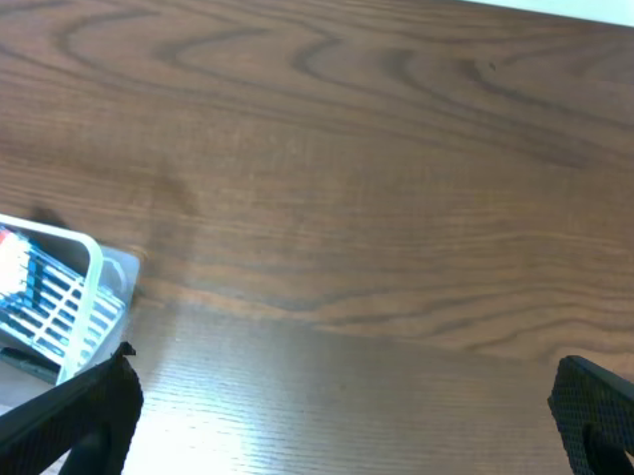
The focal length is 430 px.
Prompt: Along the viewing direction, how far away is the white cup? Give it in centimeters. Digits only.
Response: not in this picture

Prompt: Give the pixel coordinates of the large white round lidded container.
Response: not visible

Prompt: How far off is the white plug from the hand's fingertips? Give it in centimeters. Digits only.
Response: white plug not visible

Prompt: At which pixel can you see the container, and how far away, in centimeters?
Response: (91, 268), 31.3 centimetres

